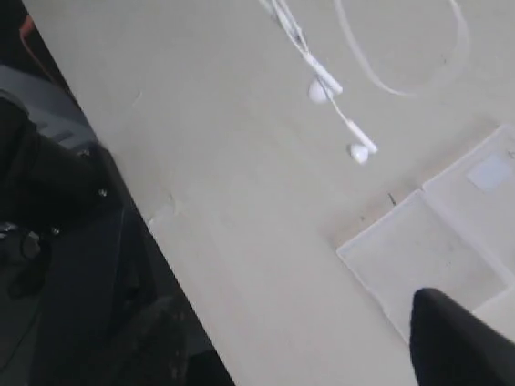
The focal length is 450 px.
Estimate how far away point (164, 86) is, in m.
0.588
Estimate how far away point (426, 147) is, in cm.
42.4
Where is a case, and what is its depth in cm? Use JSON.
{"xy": [429, 254], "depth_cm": 38.6}
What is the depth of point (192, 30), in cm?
61.0
